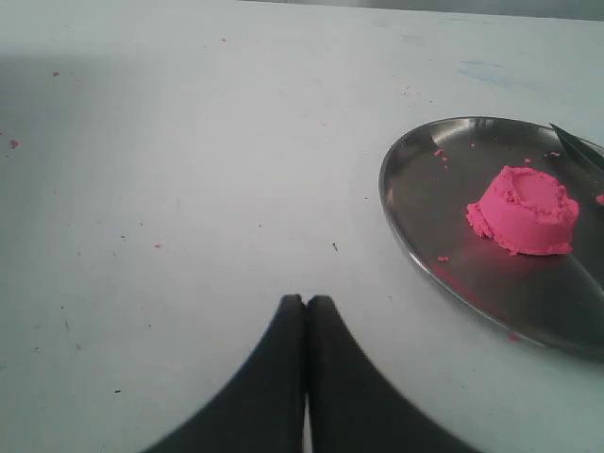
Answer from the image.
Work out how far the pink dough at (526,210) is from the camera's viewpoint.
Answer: 31.3cm.
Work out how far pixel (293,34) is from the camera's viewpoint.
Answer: 61.1cm.
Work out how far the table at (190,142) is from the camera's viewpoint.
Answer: 38.8cm.
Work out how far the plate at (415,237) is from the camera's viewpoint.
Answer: 32.5cm.
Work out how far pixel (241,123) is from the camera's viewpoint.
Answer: 42.1cm.
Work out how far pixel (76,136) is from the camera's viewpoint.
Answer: 37.6cm.
